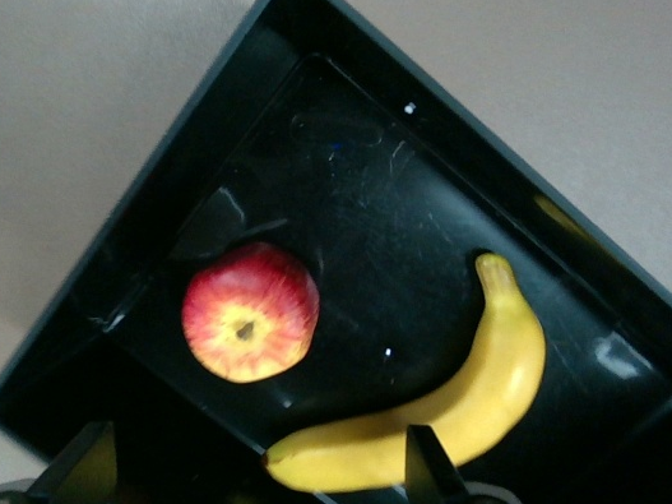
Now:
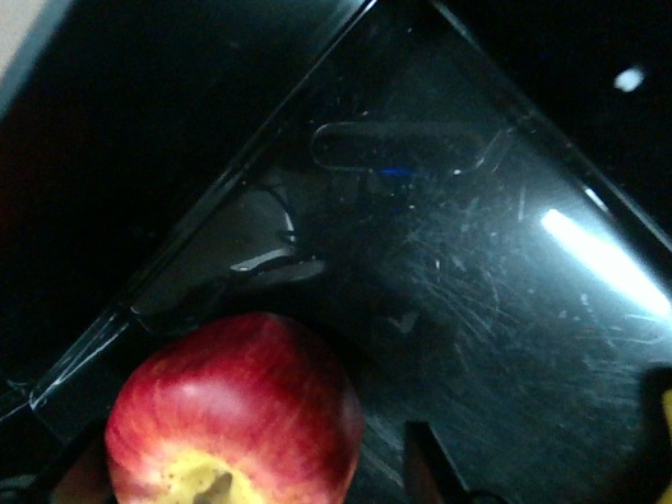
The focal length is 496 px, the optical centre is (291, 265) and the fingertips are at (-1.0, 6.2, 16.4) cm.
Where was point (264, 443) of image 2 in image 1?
[270, 294]
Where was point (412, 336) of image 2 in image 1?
[341, 249]
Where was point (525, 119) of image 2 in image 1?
[390, 122]
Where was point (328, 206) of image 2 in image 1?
[287, 178]
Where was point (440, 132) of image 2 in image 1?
[357, 124]
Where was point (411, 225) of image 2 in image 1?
[333, 185]
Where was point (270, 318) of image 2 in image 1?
[261, 243]
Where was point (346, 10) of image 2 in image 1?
[284, 71]
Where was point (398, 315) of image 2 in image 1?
[332, 238]
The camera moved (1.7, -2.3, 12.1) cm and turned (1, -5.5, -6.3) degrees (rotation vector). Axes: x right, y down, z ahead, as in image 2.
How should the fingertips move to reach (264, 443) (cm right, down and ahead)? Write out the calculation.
Same point in image 1: (270, 294)
Lens distortion: small
With the camera's turn undone = (270, 294) rotated by (-1, 5.5, 6.3) degrees = (314, 303)
Shift in y = 303 − 443 = -140 px
Pixels from centre = 303 − 265 = 38 px
Depth = (focal length × move down − pixels from centre × move ahead) / shift = (496 × (-2.3) − 38 × 12.1) / (-140) = (-1140.8 − 459.8) / (-140) = -1600.6 / (-140) = 11.4 cm
Right of the camera = (x − centre x) × depth / focal length = (264 − 291) × 11.4 / 496 = -0.6 cm
Down from the camera = (y − centre y) × depth / focal length = (443 − 265) × 11.4 / 496 = 4.1 cm
Offset = (right, down, depth) − fingertips = (-0.6, 4.1, 11.4) − (-1.0, 6.2, 16.4) = (0.4, -2.1, -5.0) cm
Would closing now pinch that exact spot? no
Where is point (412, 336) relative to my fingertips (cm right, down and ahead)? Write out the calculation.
Same point in image 1: (341, 249)
Lens distortion: small
With the camera's turn undone = (341, 249) rotated by (-1, 5.5, 6.3) degrees = (391, 266)
Shift in y = 266 − 336 = -70 px
Pixels from centre = 266 − 265 = 1 px
Depth = (focal length × move down − pixels from centre × move ahead) / shift = (496 × (-2.3) − 1 × 12.1) / (-70) = (-1140.8 − 12.1) / (-70) = -1152.9 / (-70) = 16.5 cm
Right of the camera = (x − centre x) × depth / focal length = (412 − 291) × 16.5 / 496 = 4.0 cm
Down from the camera = (y − centre y) × depth / focal length = (336 − 265) × 16.5 / 496 = 2.4 cm
Offset = (right, down, depth) − fingertips = (4.0, 2.4, 16.5) − (-1.0, 6.2, 16.4) = (5.0, -3.8, 0.1) cm
Would closing now pinch that exact spot? no
